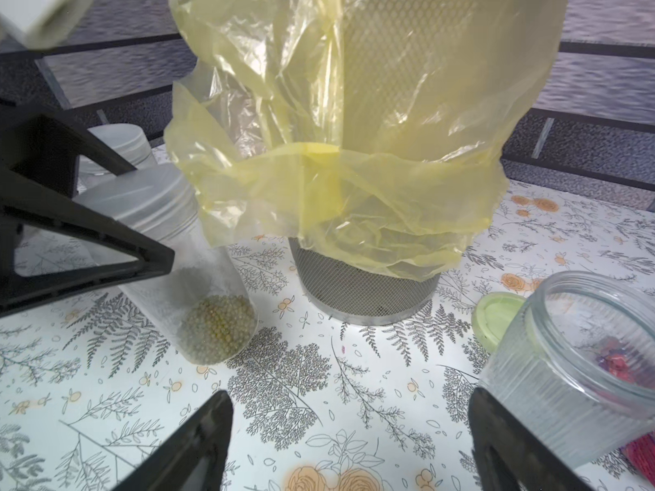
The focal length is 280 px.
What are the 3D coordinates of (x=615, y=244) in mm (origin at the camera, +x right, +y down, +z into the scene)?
(433, -2, 381)

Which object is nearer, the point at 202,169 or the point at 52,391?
the point at 202,169

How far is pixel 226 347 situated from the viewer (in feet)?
0.754

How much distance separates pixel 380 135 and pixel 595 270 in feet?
1.313

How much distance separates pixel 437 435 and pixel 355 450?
0.231 ft

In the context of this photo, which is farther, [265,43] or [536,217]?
[536,217]

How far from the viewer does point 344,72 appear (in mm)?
129

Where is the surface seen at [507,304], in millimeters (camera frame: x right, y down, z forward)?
(208, 64, 302)

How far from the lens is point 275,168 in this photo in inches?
4.59

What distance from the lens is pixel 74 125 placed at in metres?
0.167

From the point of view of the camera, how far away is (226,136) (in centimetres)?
13.5

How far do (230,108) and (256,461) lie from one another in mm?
237

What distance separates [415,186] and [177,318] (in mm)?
178

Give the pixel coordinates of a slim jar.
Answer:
(204,280)

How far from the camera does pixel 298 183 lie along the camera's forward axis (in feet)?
0.384

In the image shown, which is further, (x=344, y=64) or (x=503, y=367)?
(x=503, y=367)

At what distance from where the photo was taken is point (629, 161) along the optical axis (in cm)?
45.0

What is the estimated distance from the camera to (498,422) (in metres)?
0.073
